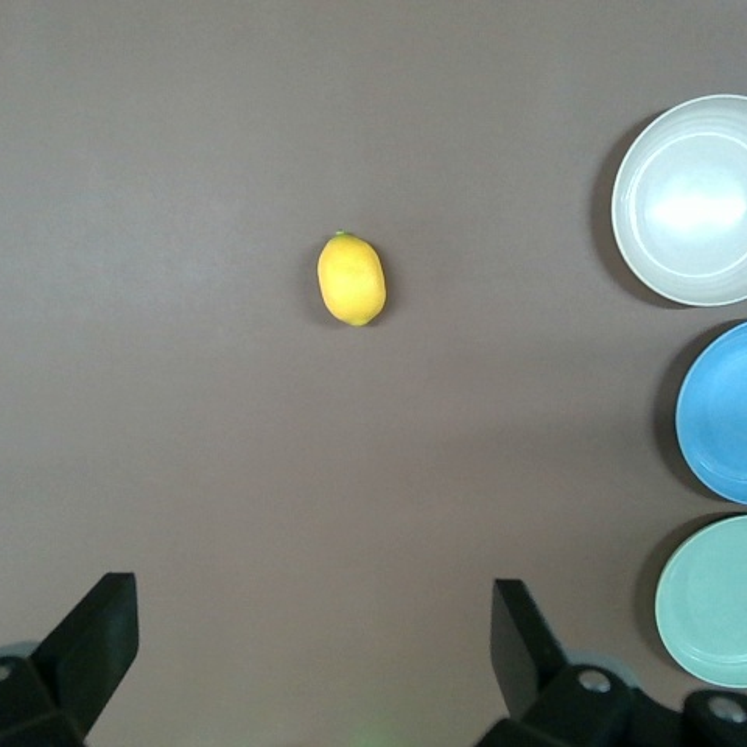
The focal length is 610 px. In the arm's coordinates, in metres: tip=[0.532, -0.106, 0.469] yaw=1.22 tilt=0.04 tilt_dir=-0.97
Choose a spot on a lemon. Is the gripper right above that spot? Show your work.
Lemon: at (350, 271)
Where the gripper would land: (353, 386)
Offset right in the image ~ 0.000 m
Offset up in the image ~ 0.115 m
Image right, in the arm's axes = (cos(yaw), sin(yaw)) = (cos(1.22), sin(1.22)) = (0.344, 0.939)
Image up, in the arm's axes = (-sin(yaw), cos(yaw)) = (-0.939, 0.344)
Move = offset right * image right + offset up * image up = 0.000 * (0.344, 0.939) + 0.115 * (-0.939, 0.344) = (-0.108, 0.040) m
New position = tip + move = (0.532, -0.106) + (-0.108, 0.040) = (0.424, -0.066) m
Length of the move = sqrt((-0.108)**2 + 0.040**2) = 0.115 m
Lined up (within 0.02 m)? 0.115 >= 0.02, so no
